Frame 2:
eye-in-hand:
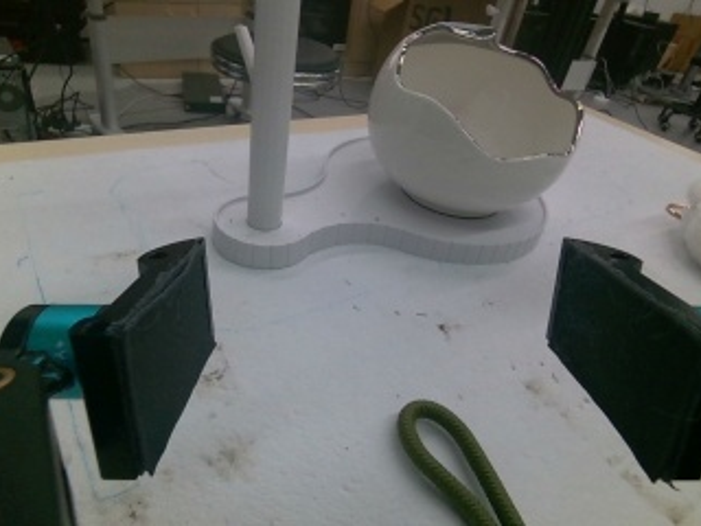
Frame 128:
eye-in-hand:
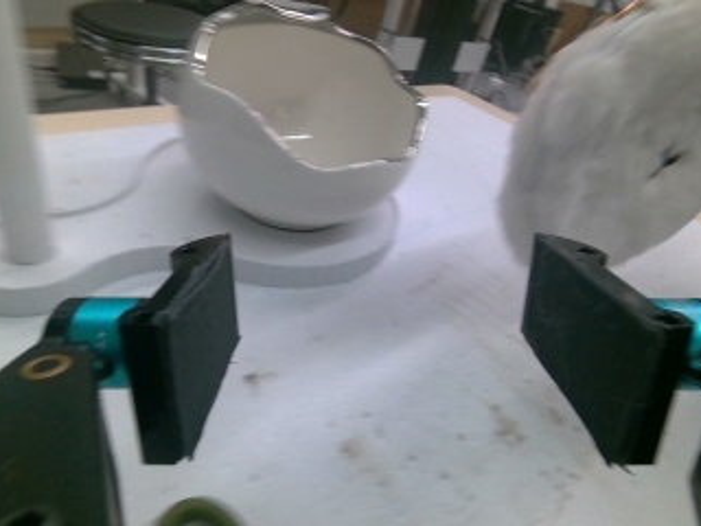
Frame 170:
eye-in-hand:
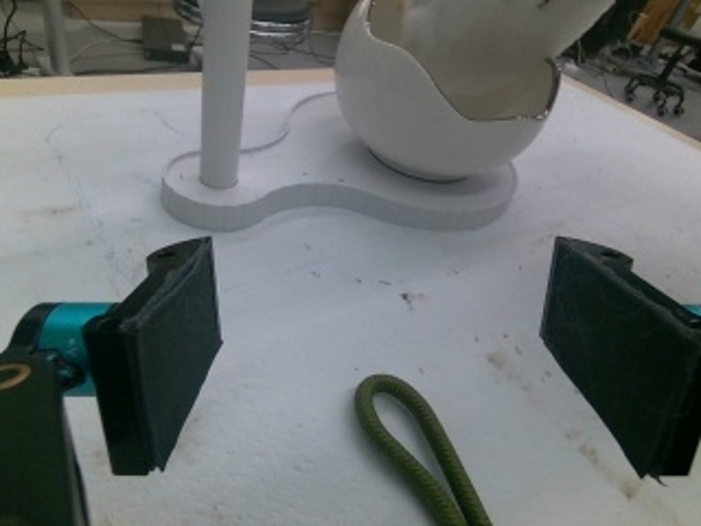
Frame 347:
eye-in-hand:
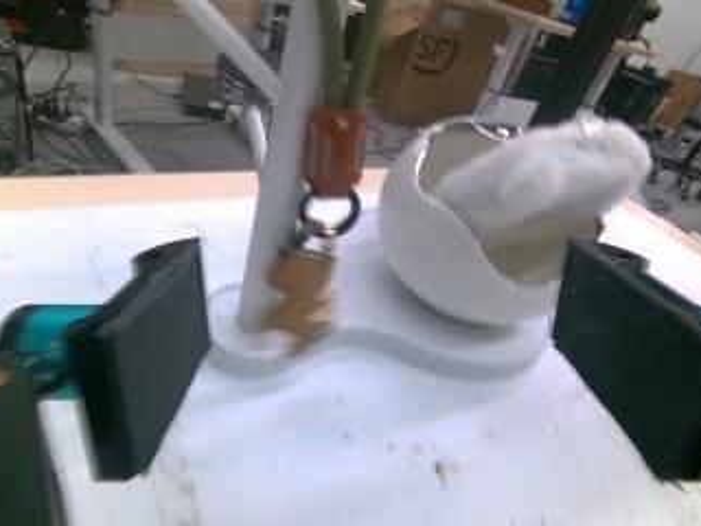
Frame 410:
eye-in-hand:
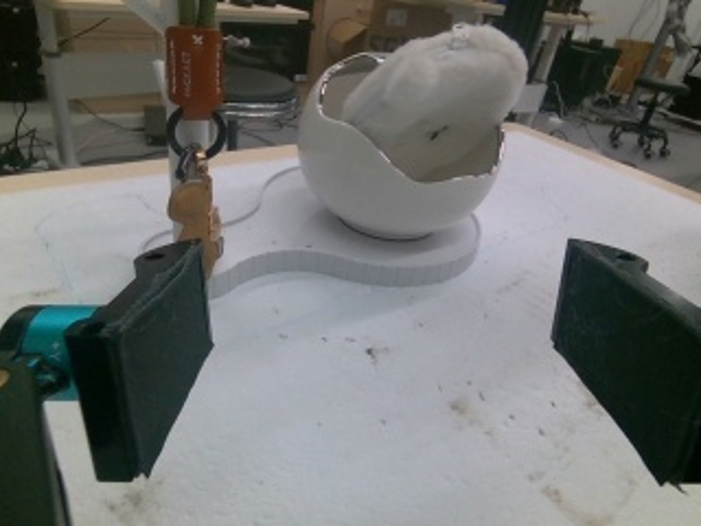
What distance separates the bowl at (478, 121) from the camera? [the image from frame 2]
~362 mm

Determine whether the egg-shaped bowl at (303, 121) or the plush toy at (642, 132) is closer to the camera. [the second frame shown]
The plush toy

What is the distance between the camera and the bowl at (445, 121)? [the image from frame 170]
~252 mm

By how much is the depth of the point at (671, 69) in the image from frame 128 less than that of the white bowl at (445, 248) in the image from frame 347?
58 mm

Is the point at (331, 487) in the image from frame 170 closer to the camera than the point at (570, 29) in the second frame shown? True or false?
True

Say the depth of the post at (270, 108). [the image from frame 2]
~233 mm

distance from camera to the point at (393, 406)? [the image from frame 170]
~188 mm

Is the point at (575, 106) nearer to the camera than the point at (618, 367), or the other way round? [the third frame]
The point at (618, 367)

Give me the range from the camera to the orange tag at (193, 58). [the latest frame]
~210 mm

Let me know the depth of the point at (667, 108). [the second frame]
~203 mm

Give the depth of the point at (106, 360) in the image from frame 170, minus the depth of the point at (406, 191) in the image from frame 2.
-252 mm

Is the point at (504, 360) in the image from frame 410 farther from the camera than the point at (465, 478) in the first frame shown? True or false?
True

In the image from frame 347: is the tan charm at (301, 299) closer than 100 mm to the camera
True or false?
False

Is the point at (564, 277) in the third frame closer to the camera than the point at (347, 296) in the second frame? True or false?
True

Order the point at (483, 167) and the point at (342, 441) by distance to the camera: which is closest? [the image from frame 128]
The point at (342, 441)

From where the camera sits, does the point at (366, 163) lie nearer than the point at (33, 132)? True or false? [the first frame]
True

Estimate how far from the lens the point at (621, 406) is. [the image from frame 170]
~84 mm

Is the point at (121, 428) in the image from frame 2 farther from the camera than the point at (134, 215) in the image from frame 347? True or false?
False

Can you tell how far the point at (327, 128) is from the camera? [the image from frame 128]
~313 mm

